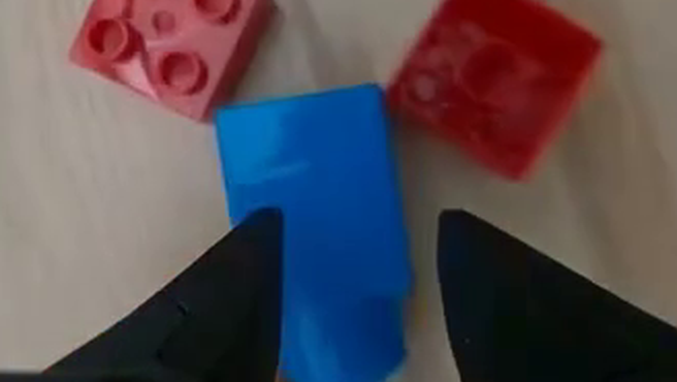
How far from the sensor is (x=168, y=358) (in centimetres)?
6.3

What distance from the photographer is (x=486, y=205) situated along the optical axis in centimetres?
15.7

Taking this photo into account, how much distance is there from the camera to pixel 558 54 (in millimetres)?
131

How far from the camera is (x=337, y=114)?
0.400ft

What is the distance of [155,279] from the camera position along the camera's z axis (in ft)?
0.519

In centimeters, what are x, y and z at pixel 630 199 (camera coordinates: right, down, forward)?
(6.7, 0.2, 15.7)

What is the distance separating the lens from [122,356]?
63 mm

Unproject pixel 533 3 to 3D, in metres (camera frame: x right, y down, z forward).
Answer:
(0.038, -0.037, 0.130)

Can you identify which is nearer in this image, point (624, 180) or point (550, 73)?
point (550, 73)

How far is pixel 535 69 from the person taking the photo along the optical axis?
0.132 metres

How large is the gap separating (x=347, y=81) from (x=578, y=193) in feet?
0.193

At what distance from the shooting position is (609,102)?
15.5 cm

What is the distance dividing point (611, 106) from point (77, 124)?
12.5 cm

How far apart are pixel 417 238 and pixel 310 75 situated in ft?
0.149

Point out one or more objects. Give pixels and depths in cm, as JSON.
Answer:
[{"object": "blue block", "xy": [312, 234], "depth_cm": 12.5}]

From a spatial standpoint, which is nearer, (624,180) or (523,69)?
(523,69)

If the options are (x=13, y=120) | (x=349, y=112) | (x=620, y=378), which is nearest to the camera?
(x=620, y=378)

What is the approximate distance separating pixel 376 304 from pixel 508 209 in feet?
0.153
